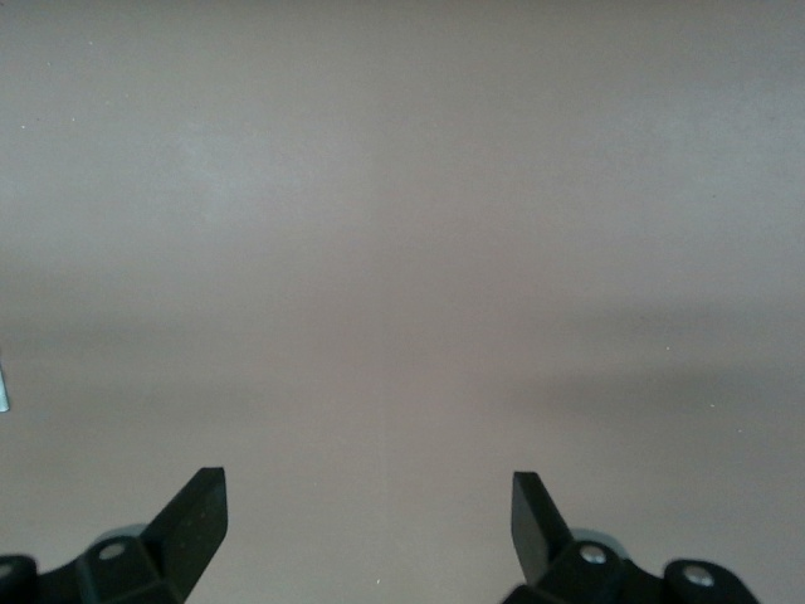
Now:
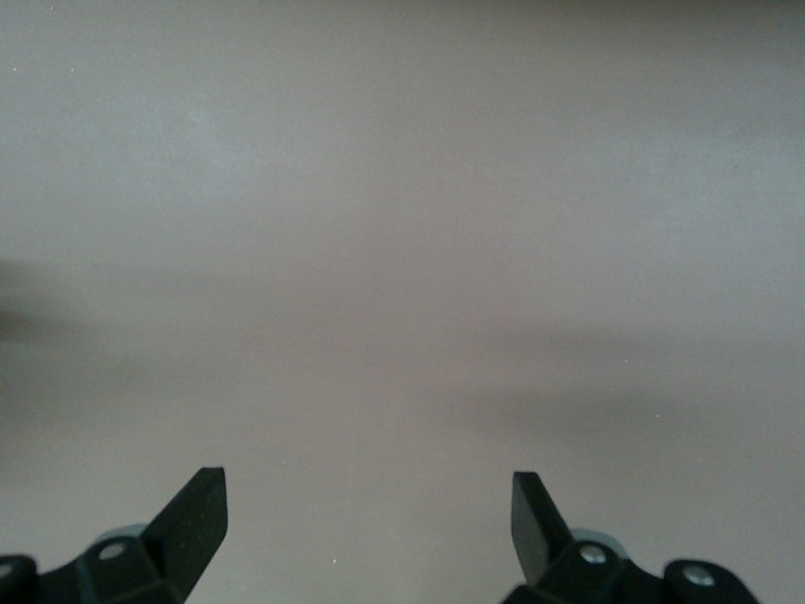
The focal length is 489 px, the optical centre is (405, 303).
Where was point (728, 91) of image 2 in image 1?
[754, 34]
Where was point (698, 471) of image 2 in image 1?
[766, 461]
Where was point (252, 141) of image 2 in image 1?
[247, 164]
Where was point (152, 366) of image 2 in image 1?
[180, 397]
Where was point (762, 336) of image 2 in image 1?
out of view
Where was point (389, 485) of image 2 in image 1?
[425, 498]
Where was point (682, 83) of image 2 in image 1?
[697, 35]
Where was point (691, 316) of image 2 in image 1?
[736, 291]
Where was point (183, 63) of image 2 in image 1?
[172, 96]
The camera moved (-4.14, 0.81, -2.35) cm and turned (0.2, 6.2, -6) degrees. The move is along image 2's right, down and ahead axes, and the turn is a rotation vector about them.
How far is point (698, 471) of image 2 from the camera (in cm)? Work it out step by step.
Same point in image 1: (766, 461)
Lens distortion: small
Corrected for the turn = (766, 461) rotated by (-0.2, -6.2, 6) degrees = (674, 484)
Disparity in x = 674 − 698 = -24 px
Pixels from centre = 674 − 405 = 269 px
Depth = (focal length × move right − pixels from centre × move ahead) ÷ disparity = (489 × (-4.14) − 269 × (-2.35)) ÷ (-24) = (-2024.46 − (-632.15)) ÷ (-24) = -1392.31 ÷ (-24) = 58.0 cm
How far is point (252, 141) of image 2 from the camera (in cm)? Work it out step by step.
Same point in image 1: (247, 164)
Lens distortion: small
Corrected for the turn = (247, 164) rotated by (-0.2, -6.2, 6) degrees = (203, 141)
Disparity in x = 203 − 252 = -49 px
Pixels from centre = 203 − 405 = -202 px
Depth = (focal length × move right − pixels from centre × move ahead) ÷ disparity = (489 × (-4.14) − (-202) × (-2.35)) ÷ (-49) = (-2024.46 − 474.7) ÷ (-49) = -2499.16 ÷ (-49) = 51.0 cm
